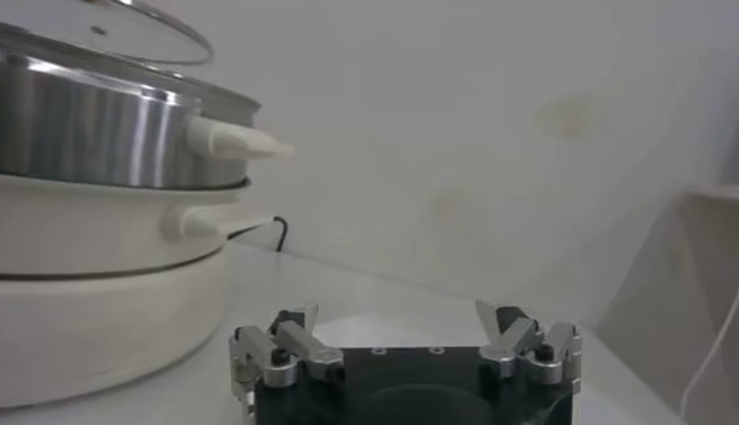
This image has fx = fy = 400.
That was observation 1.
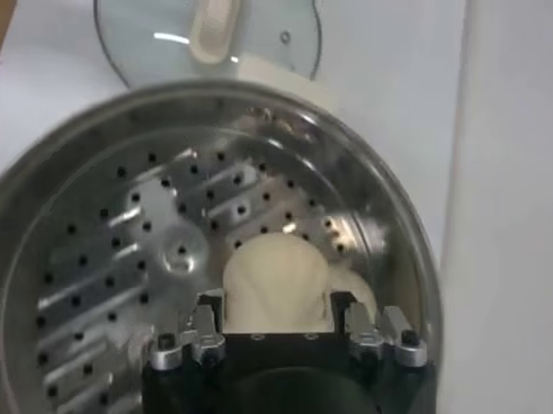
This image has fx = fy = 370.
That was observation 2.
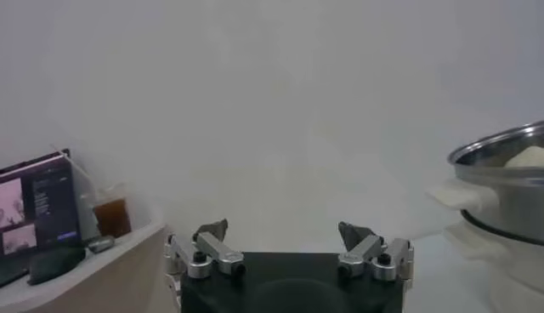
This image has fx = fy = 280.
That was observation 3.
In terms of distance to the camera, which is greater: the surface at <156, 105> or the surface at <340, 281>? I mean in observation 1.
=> the surface at <340, 281>
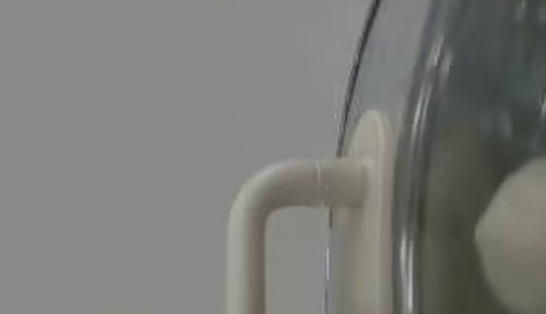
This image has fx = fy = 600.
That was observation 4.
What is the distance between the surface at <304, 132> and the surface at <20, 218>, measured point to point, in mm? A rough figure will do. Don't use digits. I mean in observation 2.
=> one hundred ninety-two millimetres
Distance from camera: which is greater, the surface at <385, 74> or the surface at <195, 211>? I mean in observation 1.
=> the surface at <385, 74>
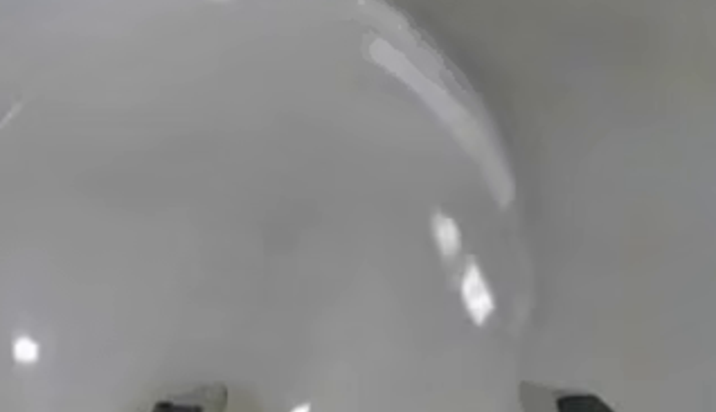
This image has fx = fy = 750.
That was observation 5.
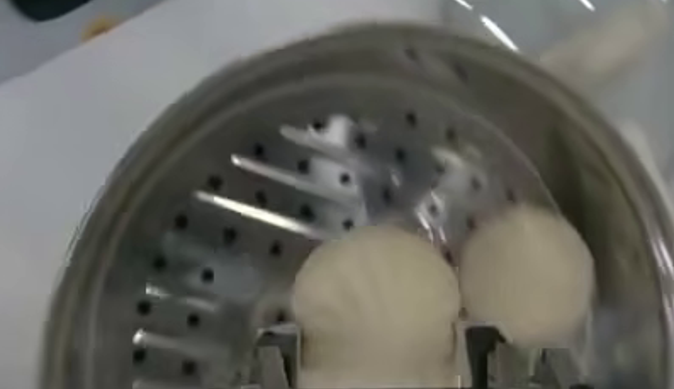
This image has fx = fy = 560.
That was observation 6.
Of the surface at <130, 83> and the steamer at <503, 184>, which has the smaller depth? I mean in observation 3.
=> the steamer at <503, 184>
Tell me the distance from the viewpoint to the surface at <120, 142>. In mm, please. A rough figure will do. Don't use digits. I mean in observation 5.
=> three hundred thirty-eight millimetres
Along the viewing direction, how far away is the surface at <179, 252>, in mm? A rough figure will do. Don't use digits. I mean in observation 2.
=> two hundred seventy-five millimetres
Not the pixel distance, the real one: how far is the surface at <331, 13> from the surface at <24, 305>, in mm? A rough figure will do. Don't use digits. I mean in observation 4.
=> three hundred forty-three millimetres
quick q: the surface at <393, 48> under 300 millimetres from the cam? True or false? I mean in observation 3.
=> false
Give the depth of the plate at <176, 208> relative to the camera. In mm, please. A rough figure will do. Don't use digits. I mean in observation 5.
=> three hundred forty-five millimetres
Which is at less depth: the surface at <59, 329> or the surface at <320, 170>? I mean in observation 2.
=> the surface at <59, 329>
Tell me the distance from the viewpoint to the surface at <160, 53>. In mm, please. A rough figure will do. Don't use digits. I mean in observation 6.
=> four hundred thirty-three millimetres
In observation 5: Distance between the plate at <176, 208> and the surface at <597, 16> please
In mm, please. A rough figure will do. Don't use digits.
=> two hundred twenty-five millimetres
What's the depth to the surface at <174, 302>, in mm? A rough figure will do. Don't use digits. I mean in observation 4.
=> four hundred sixty-six millimetres
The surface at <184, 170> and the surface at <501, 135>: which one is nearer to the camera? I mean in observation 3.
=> the surface at <501, 135>
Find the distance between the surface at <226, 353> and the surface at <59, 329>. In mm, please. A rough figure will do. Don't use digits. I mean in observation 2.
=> one hundred fifty-seven millimetres
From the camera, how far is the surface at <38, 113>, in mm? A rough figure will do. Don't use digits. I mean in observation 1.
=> two hundred fourteen millimetres
